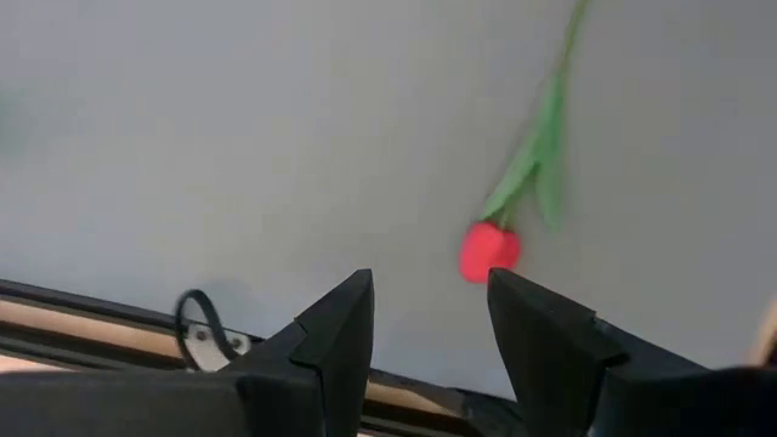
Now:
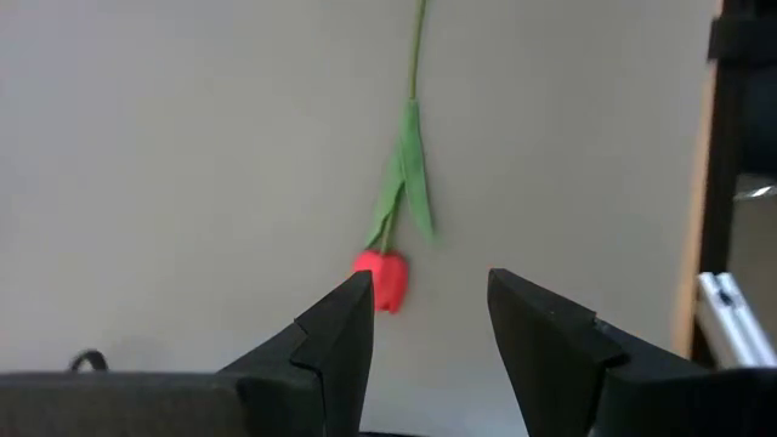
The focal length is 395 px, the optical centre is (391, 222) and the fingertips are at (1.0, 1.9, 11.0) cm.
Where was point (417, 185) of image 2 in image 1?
[551, 167]
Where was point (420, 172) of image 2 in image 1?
[556, 155]
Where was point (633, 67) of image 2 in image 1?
out of view
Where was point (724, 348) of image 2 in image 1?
out of view
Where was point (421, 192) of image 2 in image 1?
[554, 174]
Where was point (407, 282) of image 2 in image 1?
[518, 256]
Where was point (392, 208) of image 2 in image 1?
[521, 185]
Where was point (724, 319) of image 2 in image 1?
out of view
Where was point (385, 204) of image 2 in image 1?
[514, 179]
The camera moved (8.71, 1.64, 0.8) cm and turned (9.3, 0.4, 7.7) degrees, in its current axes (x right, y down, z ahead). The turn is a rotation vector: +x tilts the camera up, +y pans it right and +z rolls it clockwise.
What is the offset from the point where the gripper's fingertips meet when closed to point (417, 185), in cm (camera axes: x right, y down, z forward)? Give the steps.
Match in image 1: (551, 167)
Lens distortion: small
With the camera's turn undone = (551, 167) rotated by (-9.3, -0.4, -7.7) degrees = (541, 211)
Disparity in x = 541 - 417 = 124 px
Pixels from centre = 541 - 391 = 150 px
Depth = (focal length * move right - pixels from centre * move ahead) / disparity = (395 * 8.71 - 150 * 0.8) / 124 = (3440.45 - 120) / 124 = 3320.45 / 124 = 26.8 cm
Right of the camera = (x - centre x) * depth / focal length = (417 - 391) * 26.8 / 395 = 1.8 cm
Down from the camera = (y - centre y) * depth / focal length = (185 - 222) * 26.8 / 395 = -2.5 cm
From the fingertips = (right, down, depth) - fingertips = (1.8, -2.5, 26.8) - (1.0, 1.9, 11.0) = (0.8, -4.4, 15.8) cm
Between the fingers? no
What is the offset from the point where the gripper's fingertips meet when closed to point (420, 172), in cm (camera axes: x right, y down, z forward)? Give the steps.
Match in image 1: (556, 155)
Lens distortion: small
With the camera's turn undone = (556, 155) rotated by (-9.3, -0.4, -7.7) degrees = (544, 199)
Disparity in x = 544 - 420 = 124 px
Pixels from centre = 544 - 391 = 153 px
Depth = (focal length * move right - pixels from centre * move ahead) / disparity = (395 * 8.71 - 153 * 0.8) / 124 = (3440.45 - 122.4) / 124 = 3318.05 / 124 = 26.8 cm
Right of the camera = (x - centre x) * depth / focal length = (420 - 391) * 26.8 / 395 = 2.0 cm
Down from the camera = (y - centre y) * depth / focal length = (172 - 222) * 26.8 / 395 = -3.4 cm
From the fingertips = (right, down, depth) - fingertips = (2.0, -3.4, 26.8) - (1.0, 1.9, 11.0) = (1.0, -5.3, 15.8) cm
Between the fingers? no
